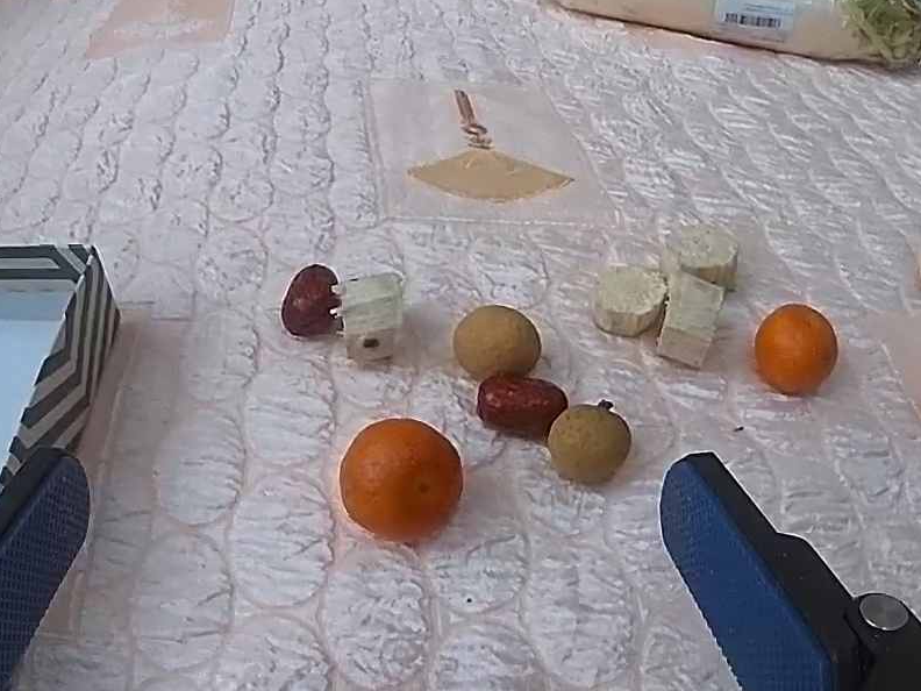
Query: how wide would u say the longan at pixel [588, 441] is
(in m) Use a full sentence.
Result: Width-wise, the longan at pixel [588, 441] comes in at 0.025 m.
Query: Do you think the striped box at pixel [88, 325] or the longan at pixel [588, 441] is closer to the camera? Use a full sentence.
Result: Comparing the striped box at pixel [88, 325] with the longan at pixel [588, 441], the nearer to the camera is the longan.
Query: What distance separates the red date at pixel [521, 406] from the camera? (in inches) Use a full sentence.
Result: In this image, the depth of the red date at pixel [521, 406] is roughly 8.4 in.
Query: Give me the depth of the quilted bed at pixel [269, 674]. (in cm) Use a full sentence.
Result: The quilted bed at pixel [269, 674] sits 16.2 cm from the camera.
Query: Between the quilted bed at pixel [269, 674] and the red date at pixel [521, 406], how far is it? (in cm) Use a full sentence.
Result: The Euclidean distance from the red date at pixel [521, 406] to the quilted bed at pixel [269, 674] measures 10.8 cm.
